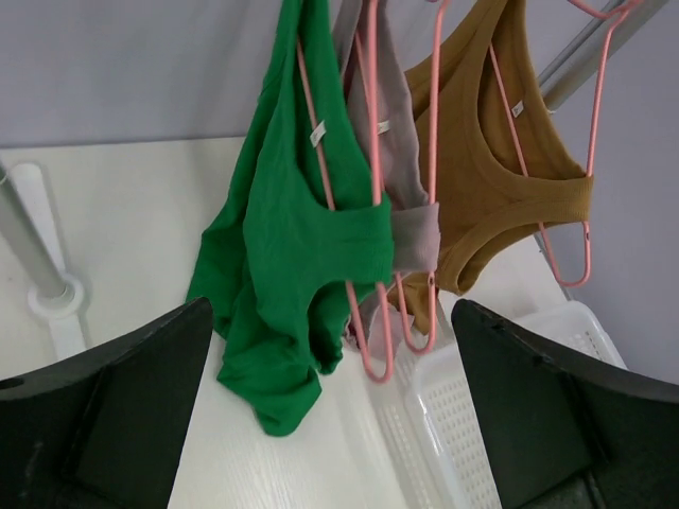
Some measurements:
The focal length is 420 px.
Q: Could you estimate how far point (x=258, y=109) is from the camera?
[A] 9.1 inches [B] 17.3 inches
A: B
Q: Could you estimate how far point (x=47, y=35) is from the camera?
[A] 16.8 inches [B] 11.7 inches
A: A
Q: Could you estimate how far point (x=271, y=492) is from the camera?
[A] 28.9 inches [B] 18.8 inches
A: B
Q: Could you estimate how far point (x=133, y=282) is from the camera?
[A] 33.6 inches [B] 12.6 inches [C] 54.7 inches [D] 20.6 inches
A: D
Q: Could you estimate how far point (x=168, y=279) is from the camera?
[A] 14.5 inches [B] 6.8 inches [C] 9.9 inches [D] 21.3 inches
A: D
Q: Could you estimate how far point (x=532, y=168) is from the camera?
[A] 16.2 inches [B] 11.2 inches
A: A
